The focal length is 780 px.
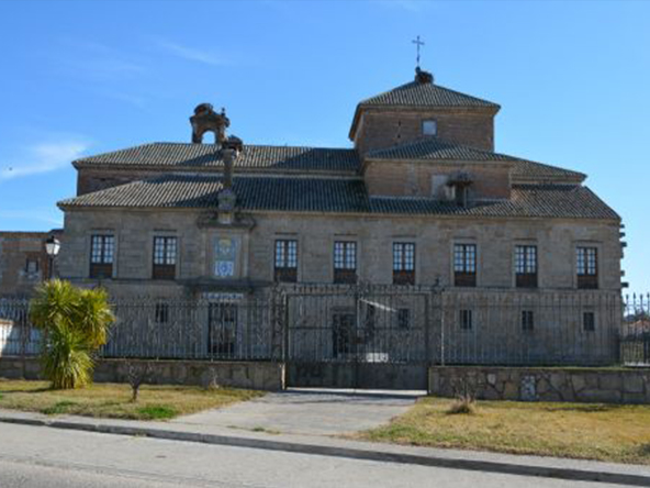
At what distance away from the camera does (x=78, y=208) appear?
3623cm

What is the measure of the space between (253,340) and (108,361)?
10859mm

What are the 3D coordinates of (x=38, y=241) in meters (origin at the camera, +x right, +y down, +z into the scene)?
(-18.11, -0.17, 49.10)

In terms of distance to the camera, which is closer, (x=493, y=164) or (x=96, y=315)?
(x=96, y=315)

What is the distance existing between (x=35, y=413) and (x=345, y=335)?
13699 millimetres

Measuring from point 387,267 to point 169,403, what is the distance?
73.5ft

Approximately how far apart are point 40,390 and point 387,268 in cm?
2133

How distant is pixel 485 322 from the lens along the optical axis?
35198mm

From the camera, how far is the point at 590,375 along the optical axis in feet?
56.5

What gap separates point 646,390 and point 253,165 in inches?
1077

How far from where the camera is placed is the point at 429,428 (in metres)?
12.3

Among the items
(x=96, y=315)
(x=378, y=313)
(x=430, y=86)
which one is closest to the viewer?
(x=96, y=315)

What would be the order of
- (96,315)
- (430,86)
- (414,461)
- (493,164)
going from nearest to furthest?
1. (414,461)
2. (96,315)
3. (493,164)
4. (430,86)

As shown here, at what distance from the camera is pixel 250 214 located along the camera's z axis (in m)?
36.3

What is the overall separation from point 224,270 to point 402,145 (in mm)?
11789

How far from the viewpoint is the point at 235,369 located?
1904cm

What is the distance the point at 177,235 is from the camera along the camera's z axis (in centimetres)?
3649

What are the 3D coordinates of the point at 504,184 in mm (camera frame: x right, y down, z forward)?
(8852, -2951, 38263)

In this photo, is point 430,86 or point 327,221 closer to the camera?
point 327,221

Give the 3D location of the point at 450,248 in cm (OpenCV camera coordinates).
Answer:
(594, 23, 3663)

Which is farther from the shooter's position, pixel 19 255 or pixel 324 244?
pixel 19 255

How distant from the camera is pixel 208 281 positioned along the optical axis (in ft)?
117

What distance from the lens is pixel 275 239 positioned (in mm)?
36497
